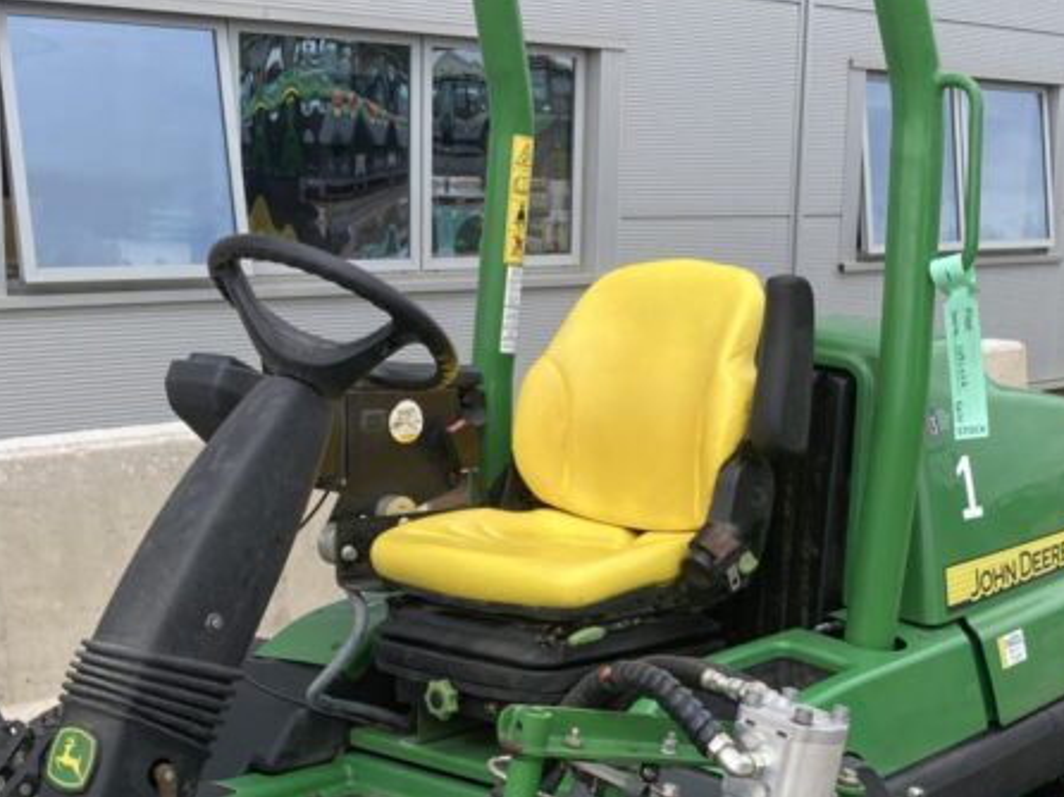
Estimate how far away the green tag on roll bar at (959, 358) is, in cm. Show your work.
Edges: (949, 253), (975, 441)
Real size ≈ 31.9 cm
Size in the image = √((975 − 949)² + (441 − 253)²) = 190 px
Focal length ≈ 2040 px
Distance = focal length × real size ÷ size in the image = 2040 × 31.9 ÷ 190 = 342.5 cm
